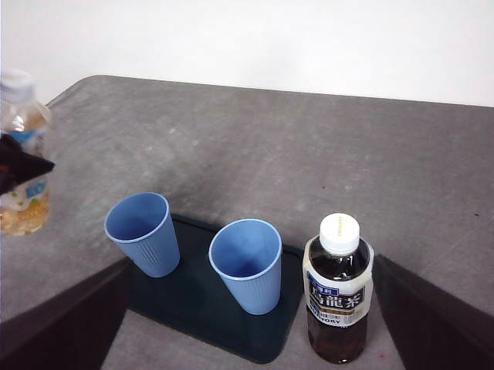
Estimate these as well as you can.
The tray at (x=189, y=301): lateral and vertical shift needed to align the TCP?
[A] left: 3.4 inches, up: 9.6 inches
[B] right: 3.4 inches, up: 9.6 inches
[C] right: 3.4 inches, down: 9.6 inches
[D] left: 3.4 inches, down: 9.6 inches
D
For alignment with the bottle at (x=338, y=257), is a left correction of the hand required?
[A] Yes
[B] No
B
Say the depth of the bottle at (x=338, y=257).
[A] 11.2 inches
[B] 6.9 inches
A
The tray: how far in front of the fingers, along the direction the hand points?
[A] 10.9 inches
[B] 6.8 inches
A
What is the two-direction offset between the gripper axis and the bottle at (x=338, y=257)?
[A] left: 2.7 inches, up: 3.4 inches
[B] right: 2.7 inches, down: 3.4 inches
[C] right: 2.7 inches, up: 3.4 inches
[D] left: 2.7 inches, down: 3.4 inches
B
